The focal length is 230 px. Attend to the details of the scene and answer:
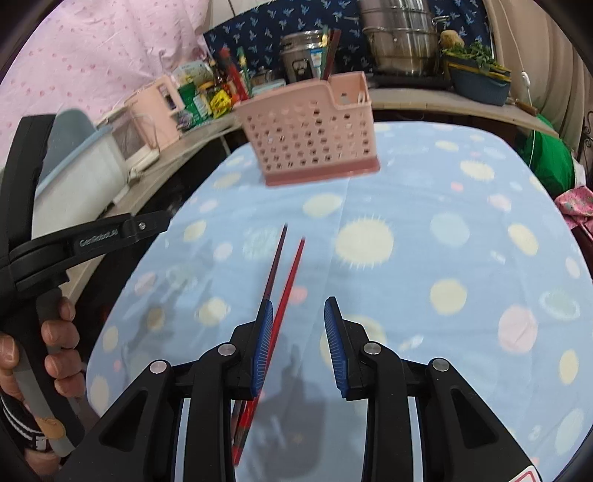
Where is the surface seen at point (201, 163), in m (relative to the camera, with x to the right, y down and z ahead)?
(-0.307, -0.273, 0.650)

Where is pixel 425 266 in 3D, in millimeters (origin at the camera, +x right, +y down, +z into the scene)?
(119, 16, 191)

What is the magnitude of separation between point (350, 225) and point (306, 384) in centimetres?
17.2

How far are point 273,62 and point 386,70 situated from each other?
2.164 feet

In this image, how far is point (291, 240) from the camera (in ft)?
0.866

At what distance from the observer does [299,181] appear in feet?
1.122

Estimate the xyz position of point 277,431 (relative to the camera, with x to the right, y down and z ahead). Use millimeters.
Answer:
(-16, 138, 133)

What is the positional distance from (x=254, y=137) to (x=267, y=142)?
0.022m

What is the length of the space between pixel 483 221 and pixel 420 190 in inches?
3.68

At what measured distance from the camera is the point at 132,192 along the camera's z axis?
0.412 m

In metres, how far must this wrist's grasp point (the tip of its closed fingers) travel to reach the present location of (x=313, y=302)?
0.077

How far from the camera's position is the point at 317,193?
0.313 meters

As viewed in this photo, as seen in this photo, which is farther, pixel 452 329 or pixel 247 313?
pixel 247 313

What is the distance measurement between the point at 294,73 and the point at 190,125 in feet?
1.464

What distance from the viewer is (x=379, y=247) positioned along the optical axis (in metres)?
0.222

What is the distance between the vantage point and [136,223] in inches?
5.43

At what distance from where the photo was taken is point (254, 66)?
0.940m

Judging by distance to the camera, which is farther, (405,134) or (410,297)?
(405,134)

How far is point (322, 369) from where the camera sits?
161mm

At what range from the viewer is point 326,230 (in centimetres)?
25.9

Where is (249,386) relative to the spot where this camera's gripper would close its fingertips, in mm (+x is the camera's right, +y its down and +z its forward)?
(-17, 8, -66)

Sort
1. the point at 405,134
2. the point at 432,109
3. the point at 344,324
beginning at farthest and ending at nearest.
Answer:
1. the point at 432,109
2. the point at 405,134
3. the point at 344,324

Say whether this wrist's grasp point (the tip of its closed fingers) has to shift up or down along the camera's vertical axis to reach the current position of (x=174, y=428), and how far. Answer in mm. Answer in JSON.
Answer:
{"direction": "down", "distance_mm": 23}

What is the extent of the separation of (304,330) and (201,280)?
0.149 m

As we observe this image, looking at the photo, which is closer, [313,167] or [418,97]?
[313,167]

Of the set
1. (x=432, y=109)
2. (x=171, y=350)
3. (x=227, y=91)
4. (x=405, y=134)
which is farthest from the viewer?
(x=227, y=91)

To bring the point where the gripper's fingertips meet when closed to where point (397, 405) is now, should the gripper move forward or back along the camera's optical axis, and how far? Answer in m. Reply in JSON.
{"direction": "back", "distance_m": 0.080}
